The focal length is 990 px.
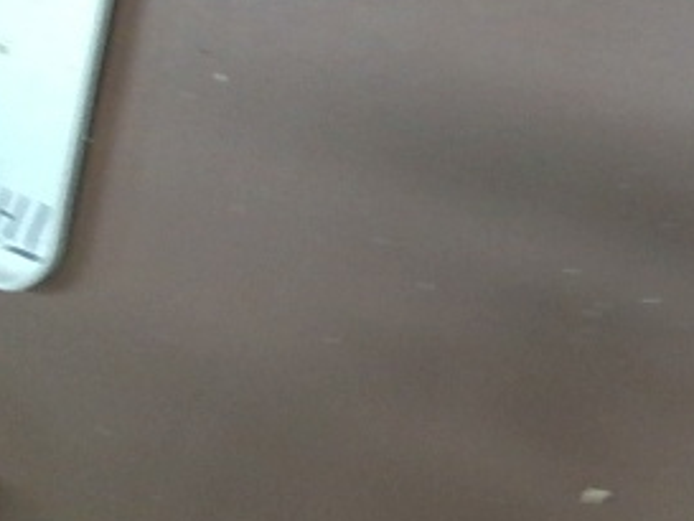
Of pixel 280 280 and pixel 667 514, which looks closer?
pixel 667 514

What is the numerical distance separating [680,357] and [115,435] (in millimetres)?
288

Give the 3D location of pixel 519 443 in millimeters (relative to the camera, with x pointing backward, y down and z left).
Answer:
(-410, 77, -73)

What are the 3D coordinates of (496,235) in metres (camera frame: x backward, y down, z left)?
(-0.403, -0.010, -0.062)

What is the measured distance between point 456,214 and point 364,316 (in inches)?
2.51

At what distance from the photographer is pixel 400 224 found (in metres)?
0.425

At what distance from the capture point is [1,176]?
1.735ft

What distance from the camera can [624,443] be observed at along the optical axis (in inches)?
15.23

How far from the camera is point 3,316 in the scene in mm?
546

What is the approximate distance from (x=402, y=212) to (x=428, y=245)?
0.018 m

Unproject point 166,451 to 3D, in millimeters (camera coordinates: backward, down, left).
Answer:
(-504, 93, 86)

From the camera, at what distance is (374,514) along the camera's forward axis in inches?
17.69

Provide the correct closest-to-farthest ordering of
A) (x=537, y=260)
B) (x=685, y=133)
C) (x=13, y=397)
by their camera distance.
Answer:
1. (x=685, y=133)
2. (x=537, y=260)
3. (x=13, y=397)

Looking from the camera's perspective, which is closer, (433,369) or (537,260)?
(537,260)

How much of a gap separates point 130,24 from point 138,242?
4.04 inches

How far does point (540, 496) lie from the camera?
0.408 metres

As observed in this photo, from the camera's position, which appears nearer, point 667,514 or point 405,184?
point 667,514

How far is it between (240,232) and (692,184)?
20.8 centimetres

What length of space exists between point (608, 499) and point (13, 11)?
366 millimetres

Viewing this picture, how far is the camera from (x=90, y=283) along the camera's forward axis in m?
0.514

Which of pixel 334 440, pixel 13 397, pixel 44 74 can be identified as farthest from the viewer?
pixel 13 397

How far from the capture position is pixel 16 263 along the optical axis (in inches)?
20.86

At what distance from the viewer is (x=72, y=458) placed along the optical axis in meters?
0.535
